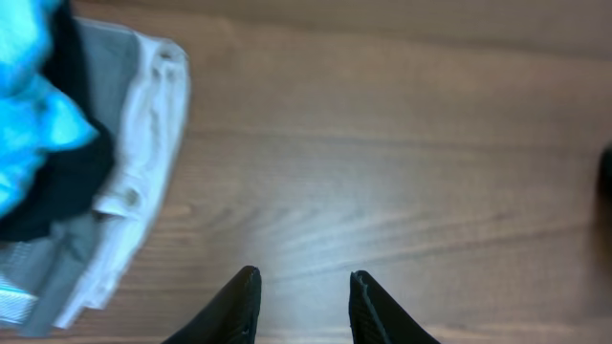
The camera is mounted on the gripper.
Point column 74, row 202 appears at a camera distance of 9 inches.
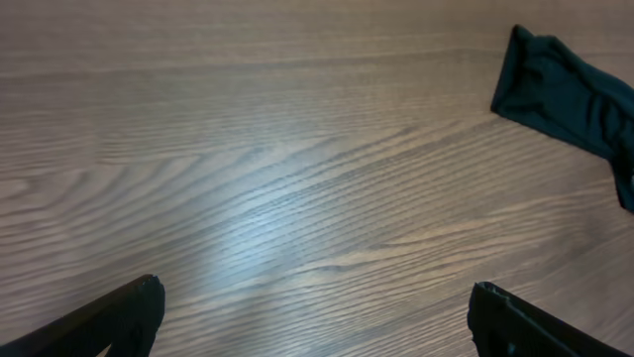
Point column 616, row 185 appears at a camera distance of 19 inches.
